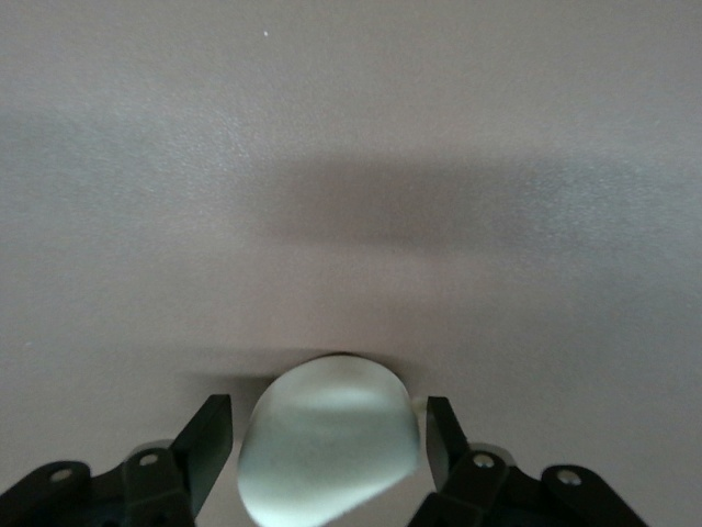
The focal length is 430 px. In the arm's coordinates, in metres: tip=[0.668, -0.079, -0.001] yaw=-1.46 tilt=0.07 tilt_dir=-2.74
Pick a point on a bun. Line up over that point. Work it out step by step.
Bun: at (330, 443)
Going straight down, the gripper lands at: (327, 429)
Offset right in the picture: about 0.002 m
Offset up in the picture: about 0.013 m (measured parallel to the ground, though from here the point appears below the landing spot)
Picture right, in the arm's axes = (cos(yaw), sin(yaw)) = (cos(-1.46), sin(-1.46)) = (0.111, -0.994)
Picture up, in the arm's axes = (-sin(yaw), cos(yaw)) = (0.994, 0.111)
Move = offset right * picture right + offset up * picture up = 0.002 * (0.111, -0.994) + 0.013 * (0.994, 0.111) = (0.013, -0.001) m
Target = tip + move = (0.668, -0.079) + (0.013, -0.001) = (0.681, -0.080) m
Length of the move = sqrt(0.013^2 + (-0.001)^2) = 0.013 m
Lined up already (within 0.02 m)? 0.013 < 0.02, so yes
